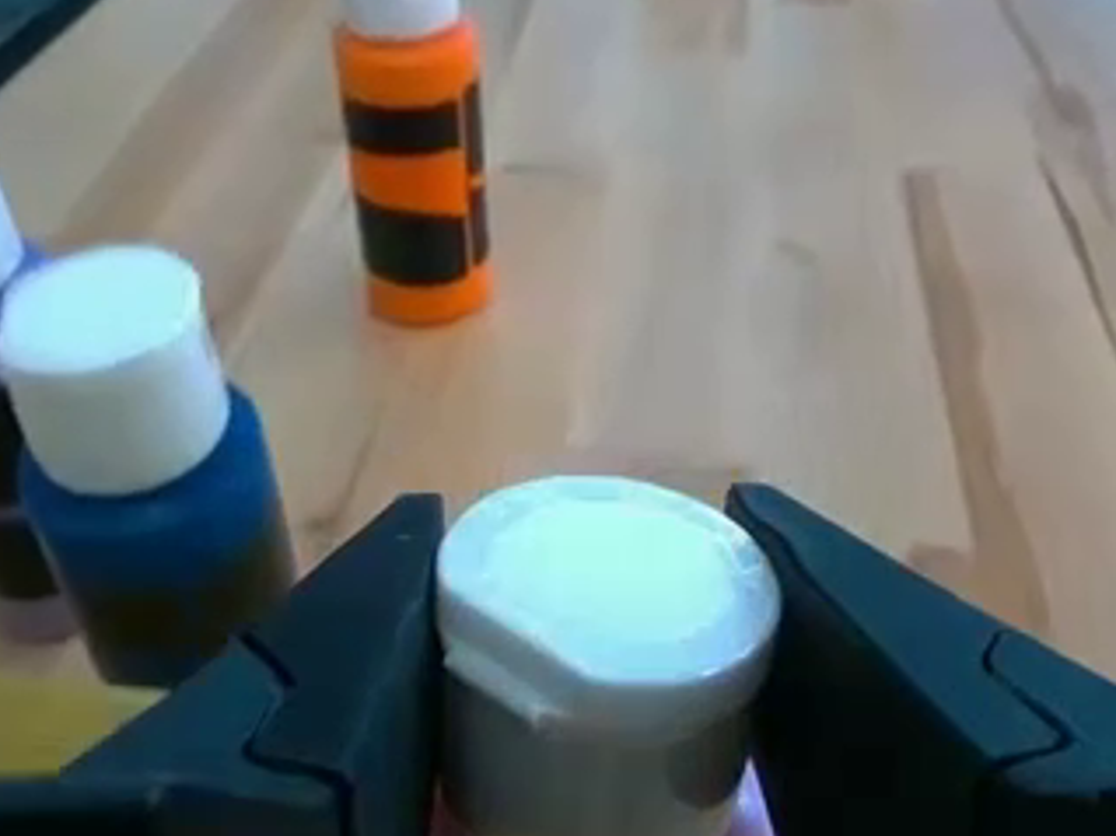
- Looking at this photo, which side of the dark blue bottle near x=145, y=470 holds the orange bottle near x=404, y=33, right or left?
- Right
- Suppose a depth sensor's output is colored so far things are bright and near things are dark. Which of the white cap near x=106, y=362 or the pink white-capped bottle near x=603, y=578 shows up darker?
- The pink white-capped bottle
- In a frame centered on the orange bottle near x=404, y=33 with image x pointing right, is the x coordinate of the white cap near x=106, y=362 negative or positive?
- Negative
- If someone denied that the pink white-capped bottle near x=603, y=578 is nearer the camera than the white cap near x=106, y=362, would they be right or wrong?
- Wrong
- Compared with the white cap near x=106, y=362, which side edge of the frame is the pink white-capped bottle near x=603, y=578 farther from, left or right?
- Left
